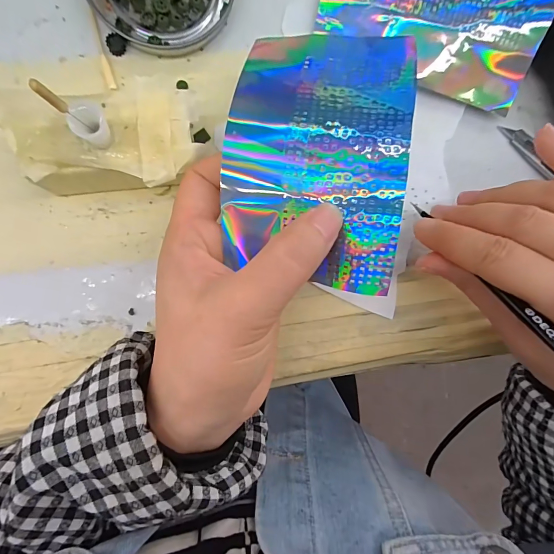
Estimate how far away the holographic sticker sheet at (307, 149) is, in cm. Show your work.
Opposite edges: (322, 34), (322, 285)
True span ≈ 10.5 cm
Span in the image = 285 - 34 = 251 px
Focal length ≈ 340 px
Distance = focal length · true span / span in the image = 340 · 10.5 / 251 = 14.2 cm
